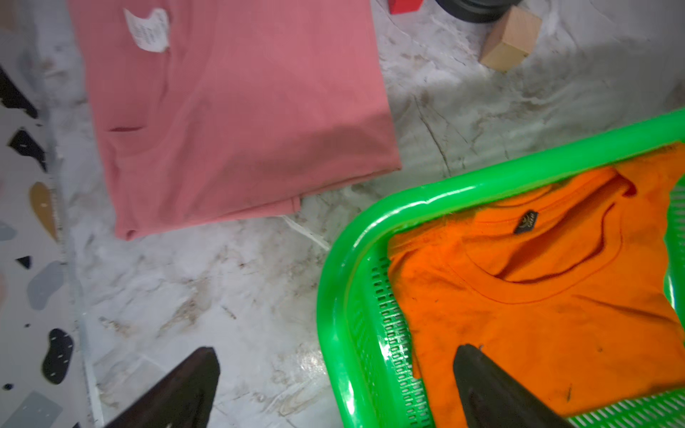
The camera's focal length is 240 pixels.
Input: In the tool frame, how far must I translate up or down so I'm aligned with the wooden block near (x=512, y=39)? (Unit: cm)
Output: up by 12.4 cm
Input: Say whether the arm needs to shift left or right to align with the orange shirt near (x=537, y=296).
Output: right
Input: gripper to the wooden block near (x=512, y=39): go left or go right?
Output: right
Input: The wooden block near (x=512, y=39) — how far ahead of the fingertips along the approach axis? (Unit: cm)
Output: roughly 18.2 cm
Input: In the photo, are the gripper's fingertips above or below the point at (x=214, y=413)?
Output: above
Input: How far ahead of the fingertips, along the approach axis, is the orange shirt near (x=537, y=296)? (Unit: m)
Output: roughly 0.091 m
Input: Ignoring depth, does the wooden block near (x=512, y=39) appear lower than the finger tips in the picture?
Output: no
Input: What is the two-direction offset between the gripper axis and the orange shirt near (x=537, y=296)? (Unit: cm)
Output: right by 16.7 cm, then down by 5.7 cm
